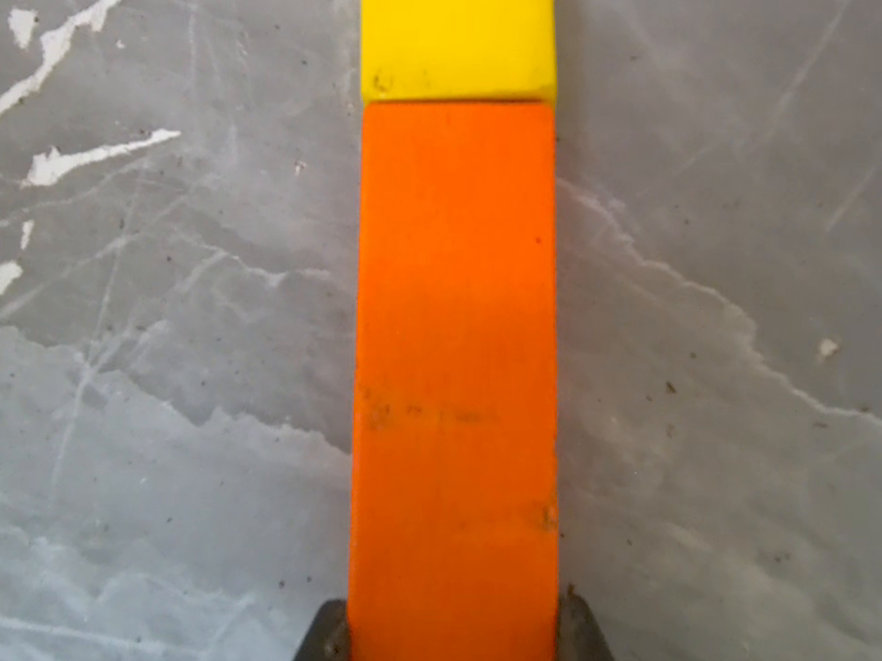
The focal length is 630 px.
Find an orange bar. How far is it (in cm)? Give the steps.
Pixel: (454, 396)
Edges: (353, 439), (553, 446)
Size in pixels = sqrt((553 - 353)^2 + (446 - 439)^2) = 200 px
True size: about 2.7 cm
Distance = focal length * true size / size in pixels = 630 * 2.7 / 200 = 8.5 cm
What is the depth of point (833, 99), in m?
0.103
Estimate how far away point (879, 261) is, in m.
0.099
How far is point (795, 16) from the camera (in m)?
0.105
